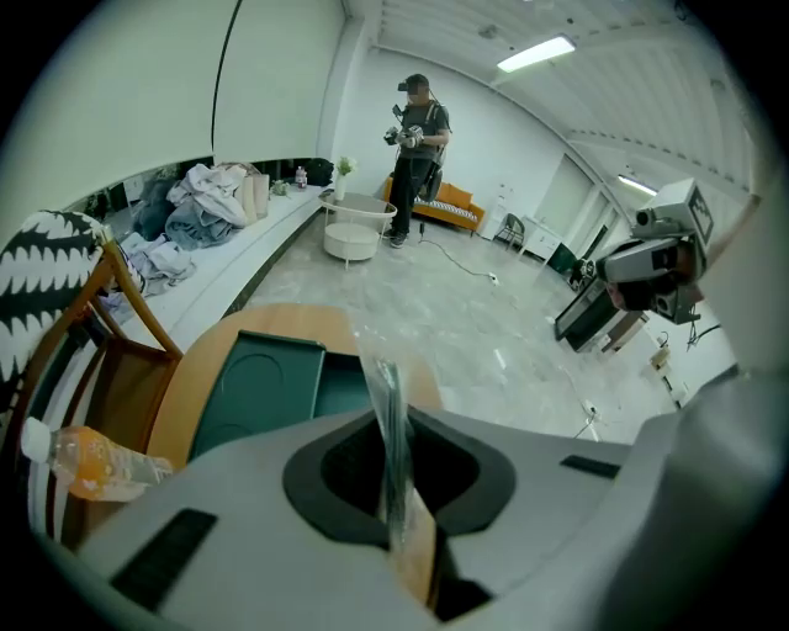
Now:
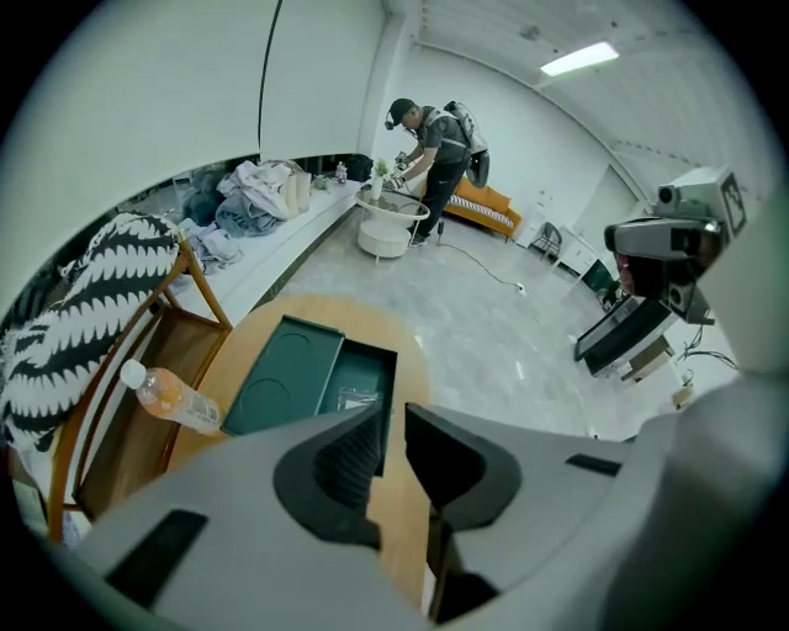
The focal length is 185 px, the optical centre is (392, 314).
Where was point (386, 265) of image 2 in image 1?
[357, 268]
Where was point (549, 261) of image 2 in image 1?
[514, 251]
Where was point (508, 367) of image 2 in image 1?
[496, 356]
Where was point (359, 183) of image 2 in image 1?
[320, 187]
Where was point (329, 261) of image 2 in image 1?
[295, 269]
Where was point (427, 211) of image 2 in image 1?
[394, 209]
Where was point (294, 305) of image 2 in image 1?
[255, 318]
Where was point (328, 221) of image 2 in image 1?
[290, 227]
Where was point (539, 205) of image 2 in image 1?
[500, 197]
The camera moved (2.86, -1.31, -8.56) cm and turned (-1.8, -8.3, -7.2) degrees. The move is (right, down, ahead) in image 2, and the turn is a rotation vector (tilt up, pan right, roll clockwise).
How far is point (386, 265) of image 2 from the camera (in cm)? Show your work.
Match in image 1: (357, 268)
Lens distortion: small
Without the rotation = (357, 268) rotated by (1.8, 8.3, 7.2) degrees = (390, 260)
Shift in y = 260 − 265 = -5 px, too small to triangulate
Depth ≈ 149.9 cm
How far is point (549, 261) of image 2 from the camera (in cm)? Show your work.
Match in image 1: (514, 251)
Lens distortion: too large to triangulate
Depth ≈ 315.4 cm
